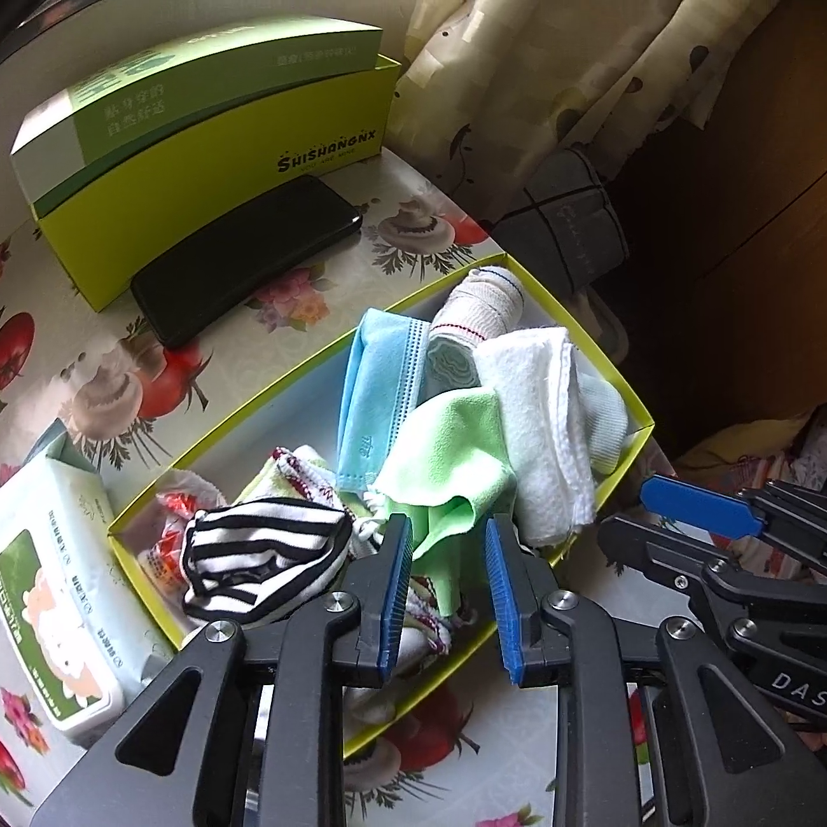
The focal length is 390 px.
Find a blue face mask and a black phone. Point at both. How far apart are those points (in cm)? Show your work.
Blue face mask: pixel (378, 388), depth ~ 17.1 cm
Black phone: pixel (244, 254), depth ~ 21.5 cm
Difference across the image ~ 14.1 cm
Depth difference = 21.5 - 17.1 = 4.4 cm
Distance = sqrt(difference across the image**2 + depth difference**2) = sqrt(14.1**2 + 4.4**2) = 14.8 cm
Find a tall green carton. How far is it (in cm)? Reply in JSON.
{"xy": [225, 159], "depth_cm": 17.8}
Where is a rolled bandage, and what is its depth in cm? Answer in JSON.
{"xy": [480, 305], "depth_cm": 20.0}
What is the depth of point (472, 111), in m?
0.269
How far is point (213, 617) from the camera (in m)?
0.108
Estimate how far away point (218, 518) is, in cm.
12.4
